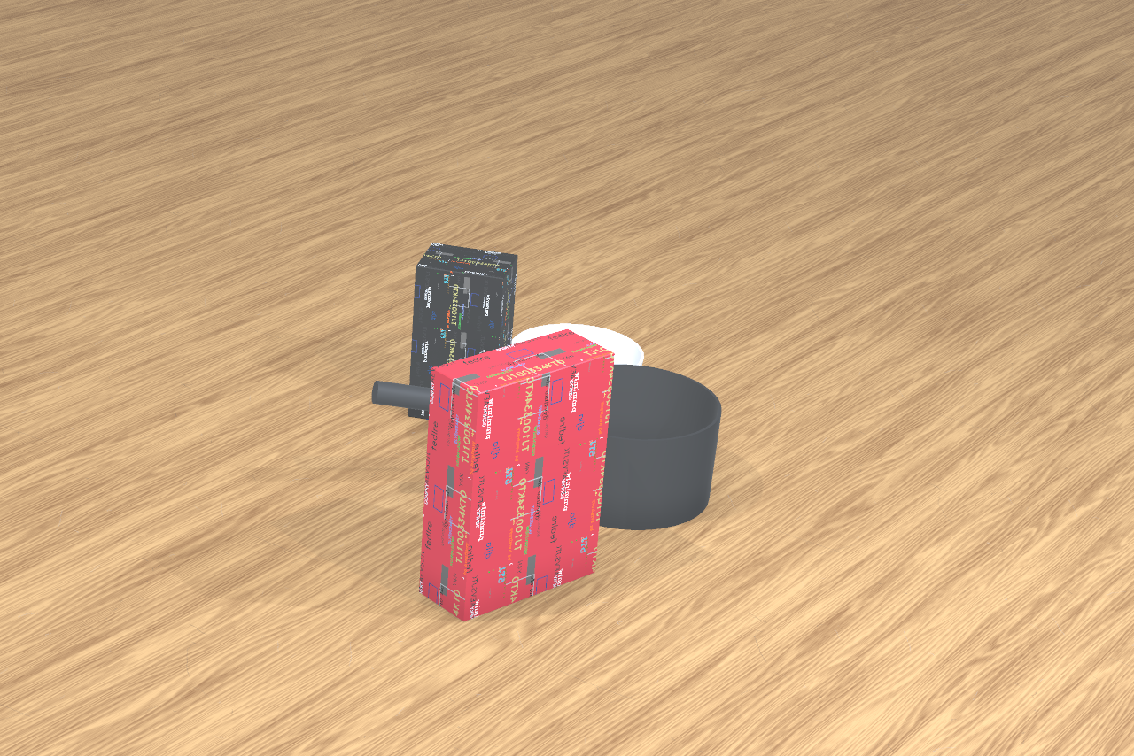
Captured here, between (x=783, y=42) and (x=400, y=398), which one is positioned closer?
(x=400, y=398)

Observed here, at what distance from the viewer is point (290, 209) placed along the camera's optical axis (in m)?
2.964

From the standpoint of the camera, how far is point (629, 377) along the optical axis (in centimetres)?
238.5

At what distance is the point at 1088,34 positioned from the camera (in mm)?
3949

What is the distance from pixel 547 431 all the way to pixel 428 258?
0.390 m

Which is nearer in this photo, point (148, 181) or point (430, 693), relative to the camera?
point (430, 693)

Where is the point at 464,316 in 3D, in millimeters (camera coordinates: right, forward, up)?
(-102, 2400, 61)

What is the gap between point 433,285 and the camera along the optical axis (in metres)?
2.393

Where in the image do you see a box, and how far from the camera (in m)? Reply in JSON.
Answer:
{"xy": [514, 472], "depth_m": 2.068}

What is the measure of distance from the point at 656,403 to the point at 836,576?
283mm

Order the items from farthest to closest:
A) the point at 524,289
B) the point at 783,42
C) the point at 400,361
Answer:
the point at 783,42 → the point at 524,289 → the point at 400,361

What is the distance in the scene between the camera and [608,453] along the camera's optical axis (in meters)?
2.239

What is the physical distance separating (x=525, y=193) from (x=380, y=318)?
1.500ft

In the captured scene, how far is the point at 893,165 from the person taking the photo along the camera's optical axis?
10.773 ft

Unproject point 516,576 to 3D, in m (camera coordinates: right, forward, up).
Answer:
(-0.045, 2.119, -0.174)

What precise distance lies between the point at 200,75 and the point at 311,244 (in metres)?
0.648

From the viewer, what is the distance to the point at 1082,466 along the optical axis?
2.470 m

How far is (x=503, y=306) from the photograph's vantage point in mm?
2399
